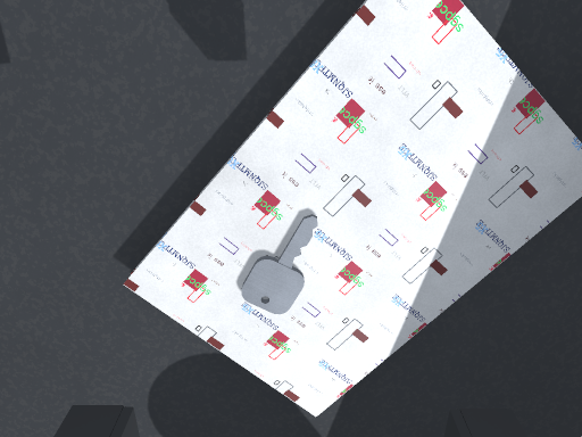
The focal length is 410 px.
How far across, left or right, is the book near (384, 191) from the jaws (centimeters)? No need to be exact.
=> 4 centimeters to the right
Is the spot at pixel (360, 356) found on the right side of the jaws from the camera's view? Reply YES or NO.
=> YES
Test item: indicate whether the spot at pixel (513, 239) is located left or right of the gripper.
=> Right
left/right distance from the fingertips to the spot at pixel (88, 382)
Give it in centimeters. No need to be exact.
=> 11 centimeters to the left
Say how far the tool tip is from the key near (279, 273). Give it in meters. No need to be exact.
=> 0.09 meters
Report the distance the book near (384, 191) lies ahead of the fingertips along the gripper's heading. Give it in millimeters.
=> 94 millimeters
